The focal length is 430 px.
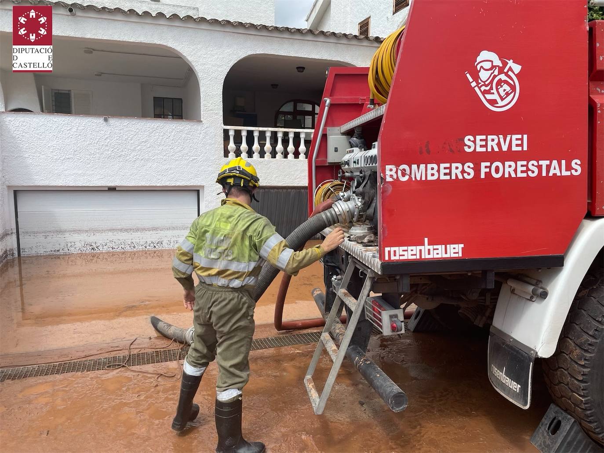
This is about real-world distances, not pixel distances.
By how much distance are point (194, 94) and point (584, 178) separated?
32.5 ft

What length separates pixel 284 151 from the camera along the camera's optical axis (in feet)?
38.2

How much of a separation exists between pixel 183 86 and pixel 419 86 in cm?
1161

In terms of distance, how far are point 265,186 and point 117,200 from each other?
3.12 meters

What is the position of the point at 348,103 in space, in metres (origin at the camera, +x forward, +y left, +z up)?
(4.29, -0.47, 1.23)

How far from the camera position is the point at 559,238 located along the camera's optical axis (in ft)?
7.50

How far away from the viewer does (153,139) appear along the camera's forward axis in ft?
28.6

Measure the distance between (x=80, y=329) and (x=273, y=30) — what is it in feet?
23.6

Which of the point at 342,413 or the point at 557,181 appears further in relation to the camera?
the point at 342,413

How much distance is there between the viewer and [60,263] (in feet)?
26.2

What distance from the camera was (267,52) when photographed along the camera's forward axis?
9.38m

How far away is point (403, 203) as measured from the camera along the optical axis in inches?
86.2

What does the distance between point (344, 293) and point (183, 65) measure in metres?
9.68

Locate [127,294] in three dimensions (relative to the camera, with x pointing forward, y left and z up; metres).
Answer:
(6.14, 2.51, -0.97)

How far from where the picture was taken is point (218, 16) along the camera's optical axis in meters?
13.0

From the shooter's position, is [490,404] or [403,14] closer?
[490,404]

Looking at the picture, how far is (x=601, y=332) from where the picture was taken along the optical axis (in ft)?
7.63

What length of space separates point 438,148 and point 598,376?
154 centimetres

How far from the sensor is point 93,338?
4531 millimetres

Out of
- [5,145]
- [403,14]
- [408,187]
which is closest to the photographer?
[408,187]

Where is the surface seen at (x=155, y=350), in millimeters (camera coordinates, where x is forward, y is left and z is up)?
(4180, 1429, -1217)

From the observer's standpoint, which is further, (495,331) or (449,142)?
(495,331)

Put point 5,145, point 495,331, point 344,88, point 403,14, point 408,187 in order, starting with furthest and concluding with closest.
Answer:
point 403,14 → point 5,145 → point 344,88 → point 495,331 → point 408,187
